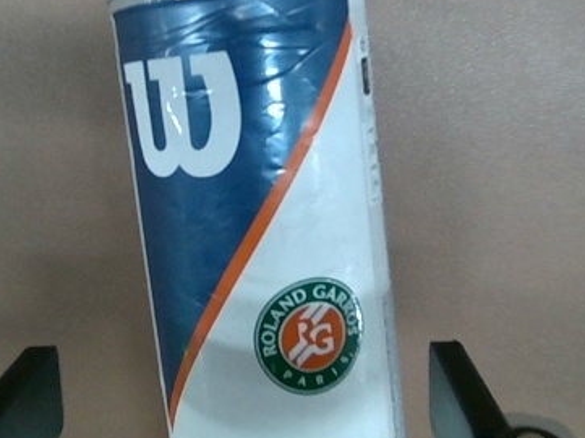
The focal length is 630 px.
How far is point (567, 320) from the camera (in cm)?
23.1
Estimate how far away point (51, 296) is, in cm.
23.9
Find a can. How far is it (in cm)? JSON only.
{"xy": [245, 55], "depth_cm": 13.9}
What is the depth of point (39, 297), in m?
0.24
